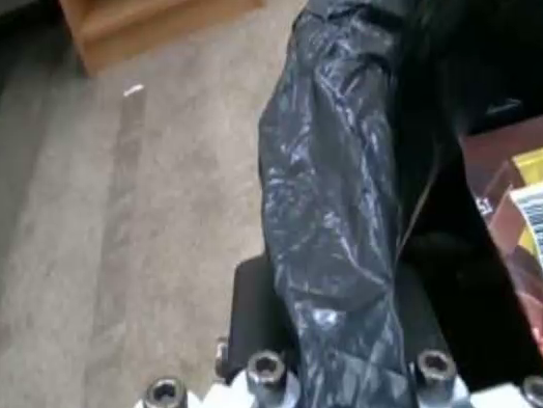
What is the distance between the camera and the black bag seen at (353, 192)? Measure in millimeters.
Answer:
105 mm, roughly.
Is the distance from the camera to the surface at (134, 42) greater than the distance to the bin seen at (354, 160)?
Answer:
Yes.
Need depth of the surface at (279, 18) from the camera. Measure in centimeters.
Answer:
Roughly 105.4 cm.
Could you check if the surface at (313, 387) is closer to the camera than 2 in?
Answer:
No.
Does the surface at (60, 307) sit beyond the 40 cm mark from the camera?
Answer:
Yes.
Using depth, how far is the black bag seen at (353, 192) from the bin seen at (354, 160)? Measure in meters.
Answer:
The distance is about 0.006 m.
